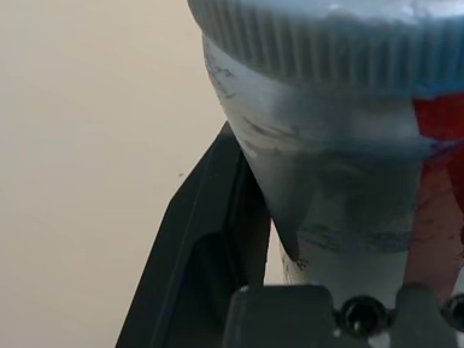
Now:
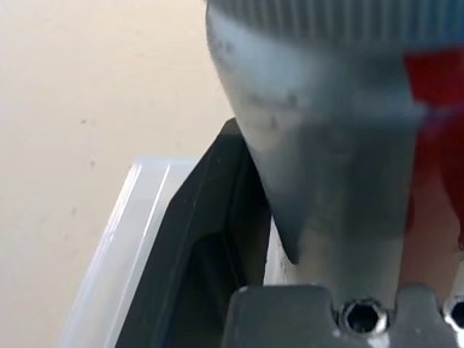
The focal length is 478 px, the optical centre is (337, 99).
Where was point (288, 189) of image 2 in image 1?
on the gripper
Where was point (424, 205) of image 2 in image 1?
on the gripper
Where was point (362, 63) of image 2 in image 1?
moved
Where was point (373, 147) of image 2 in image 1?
moved
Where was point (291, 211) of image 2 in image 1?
on the gripper
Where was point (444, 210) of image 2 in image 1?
on the gripper
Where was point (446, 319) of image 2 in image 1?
on the gripper
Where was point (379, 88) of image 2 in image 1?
moved
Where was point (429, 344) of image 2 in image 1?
on the gripper
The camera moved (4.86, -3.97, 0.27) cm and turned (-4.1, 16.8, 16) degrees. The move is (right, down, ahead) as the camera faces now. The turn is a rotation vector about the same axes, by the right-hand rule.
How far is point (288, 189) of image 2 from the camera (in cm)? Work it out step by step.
Same point in image 1: it moves with the camera, so can't triangulate
Estimated depth: about 8.4 cm
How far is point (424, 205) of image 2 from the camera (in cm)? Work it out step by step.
Same point in image 1: it moves with the camera, so can't triangulate
Estimated depth: about 7.9 cm
